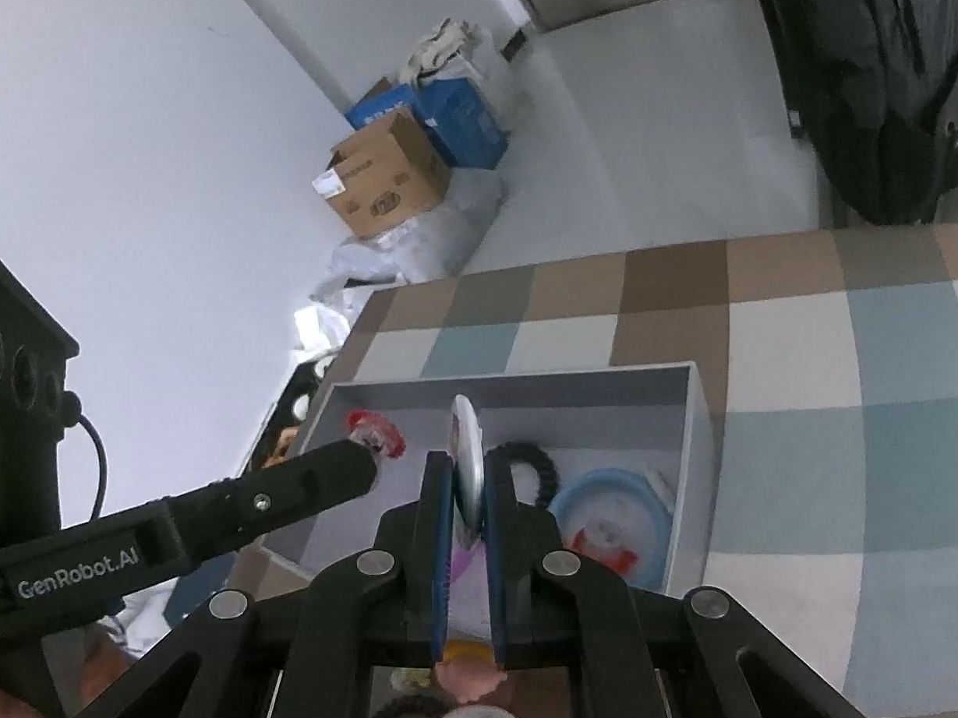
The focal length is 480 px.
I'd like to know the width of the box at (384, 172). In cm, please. 29.4 cm
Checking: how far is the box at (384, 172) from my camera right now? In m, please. 1.080 m
